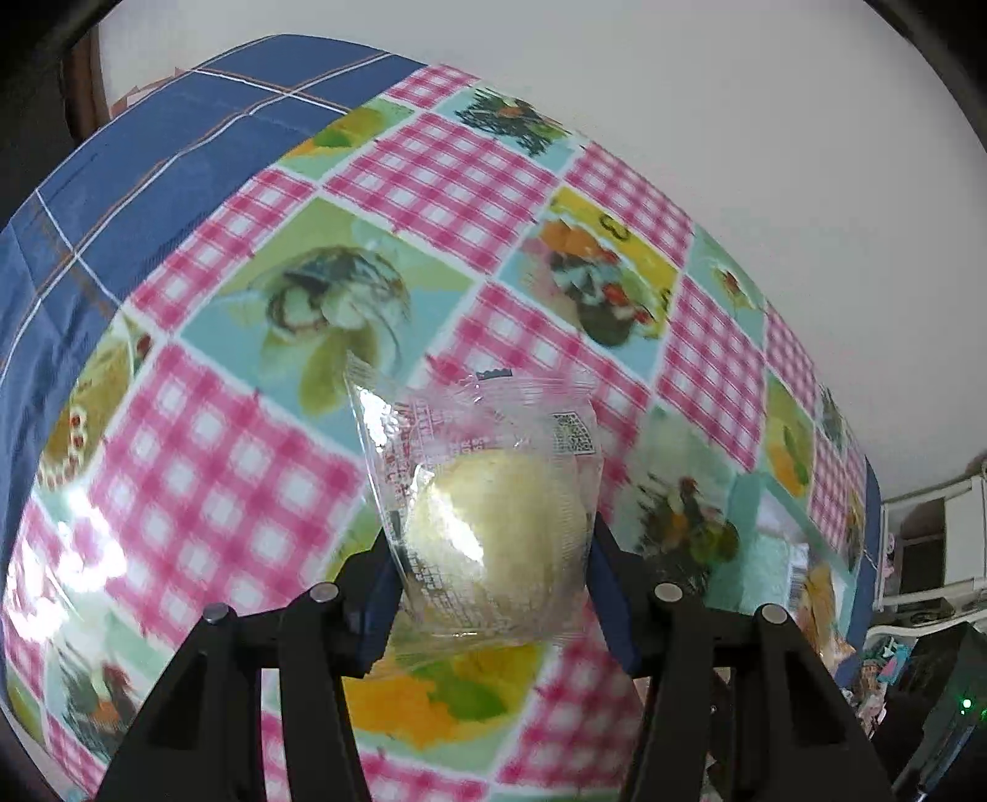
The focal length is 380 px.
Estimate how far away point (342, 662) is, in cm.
6.1
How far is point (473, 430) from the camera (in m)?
0.097
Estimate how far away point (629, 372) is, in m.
0.223
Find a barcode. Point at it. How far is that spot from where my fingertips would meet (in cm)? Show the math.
Where the fingertips would meet: pixel (491, 523), depth ≈ 13.1 cm
Barcode: pixel (574, 438), depth ≈ 10.7 cm
Forward = object depth − fingertip depth = 10.7 − 13.1 = -2.4 cm
Right of the fingertips ≈ 2.4 cm
Down from the fingertips ≈ -3.1 cm
Straight-line distance = √(forward² + right² + down²) = √((-2.4)² + 2.4² + (-3.1)²) = 4.6 cm
